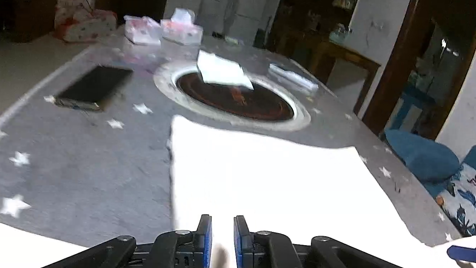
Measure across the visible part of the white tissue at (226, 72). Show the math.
Actual size ~ 12.5 cm
Edges: (197, 64), (248, 78)
Apparent size = sqrt((248 - 197)**2 + (78 - 64)**2) = 53 px
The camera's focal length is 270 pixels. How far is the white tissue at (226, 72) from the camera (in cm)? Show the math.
Depth = focal length * actual size / apparent size = 270 * 12.5 / 53 = 63.7 cm
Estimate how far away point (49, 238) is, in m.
0.16
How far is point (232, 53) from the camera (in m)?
0.82
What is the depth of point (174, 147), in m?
0.28
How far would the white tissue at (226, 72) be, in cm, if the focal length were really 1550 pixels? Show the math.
Depth = focal length * actual size / apparent size = 1550 * 12.5 / 53 = 365.6 cm
